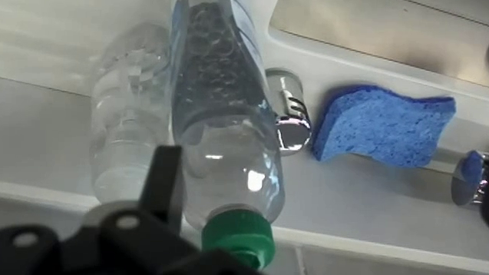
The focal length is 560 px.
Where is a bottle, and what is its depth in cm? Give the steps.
Pixel: (226, 137)
Opposite edges: (172, 116), (268, 103)
Size in the image = sqrt((268 - 172)^2 + (116 - 103)^2) = 97 px
True size ≈ 4.7 cm
Distance from the camera = focal length * true size / size in the image = 560 * 4.7 / 97 = 27.1 cm
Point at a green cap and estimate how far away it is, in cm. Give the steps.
Pixel: (236, 231)
Opposite edges: (207, 222), (275, 247)
Size in the image = sqrt((275 - 207)^2 + (247 - 222)^2) = 72 px
True size ≈ 2.9 cm
Distance from the camera = focal length * true size / size in the image = 560 * 2.9 / 72 = 22.6 cm
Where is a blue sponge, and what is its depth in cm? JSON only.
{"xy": [382, 125], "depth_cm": 47.2}
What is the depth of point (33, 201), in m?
0.36
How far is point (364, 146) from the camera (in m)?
0.48
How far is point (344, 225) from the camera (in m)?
0.44
